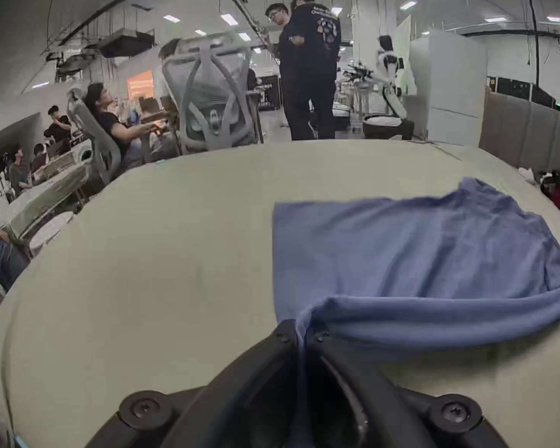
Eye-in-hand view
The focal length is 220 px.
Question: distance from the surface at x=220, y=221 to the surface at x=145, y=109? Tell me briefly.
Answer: Estimated: 218 cm.

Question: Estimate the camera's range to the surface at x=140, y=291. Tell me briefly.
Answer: 29 cm or so.

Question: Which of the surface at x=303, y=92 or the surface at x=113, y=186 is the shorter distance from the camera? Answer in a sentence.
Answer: That's the surface at x=113, y=186.

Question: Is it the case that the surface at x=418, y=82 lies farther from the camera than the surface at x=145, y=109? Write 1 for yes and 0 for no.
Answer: 1

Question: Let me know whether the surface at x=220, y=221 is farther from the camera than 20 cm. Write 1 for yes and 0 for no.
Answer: 1

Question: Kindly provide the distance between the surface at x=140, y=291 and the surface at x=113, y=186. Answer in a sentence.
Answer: That's roughly 81 cm.

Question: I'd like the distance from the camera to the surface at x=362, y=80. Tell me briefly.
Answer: Roughly 258 cm.

